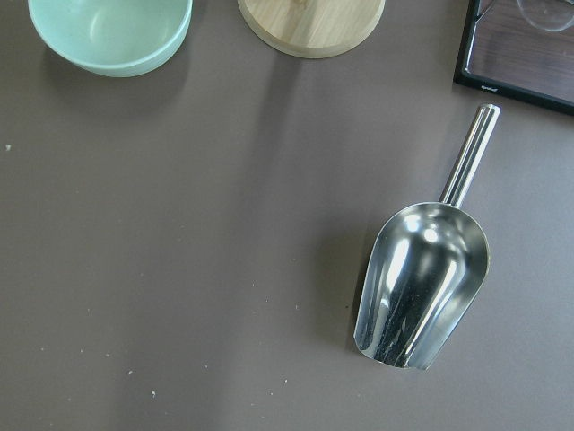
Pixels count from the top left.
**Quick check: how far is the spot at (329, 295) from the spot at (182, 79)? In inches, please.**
9.7

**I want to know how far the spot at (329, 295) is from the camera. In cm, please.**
37.4

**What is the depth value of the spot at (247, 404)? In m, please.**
0.356

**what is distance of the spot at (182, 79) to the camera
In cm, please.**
39.7

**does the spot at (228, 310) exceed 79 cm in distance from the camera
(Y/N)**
N.

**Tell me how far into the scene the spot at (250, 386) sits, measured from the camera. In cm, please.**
35.9

